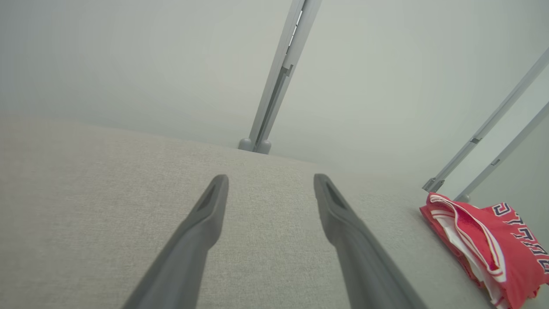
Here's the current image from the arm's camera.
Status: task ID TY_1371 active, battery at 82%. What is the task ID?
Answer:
The task ID is TY_1371.
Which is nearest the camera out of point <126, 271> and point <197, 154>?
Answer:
point <126, 271>
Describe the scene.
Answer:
A red and white folded cloth with dark lettering lies at the right side of a plain, pale beige surface. Metal posts rise at the back against a pale, plain background. Two dark gripper fingers reach in from the bottom.
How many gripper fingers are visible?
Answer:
Two gripper fingers are visible.
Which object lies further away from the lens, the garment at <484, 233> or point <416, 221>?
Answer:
point <416, 221>
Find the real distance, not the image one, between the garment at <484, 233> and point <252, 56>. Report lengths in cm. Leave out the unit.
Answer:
64.9
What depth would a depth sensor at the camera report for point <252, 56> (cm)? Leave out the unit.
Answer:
61.6
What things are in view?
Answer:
In view are a folded red and white cloth with lettering, metal posts, a pale beige surface and two dark gripper fingers.
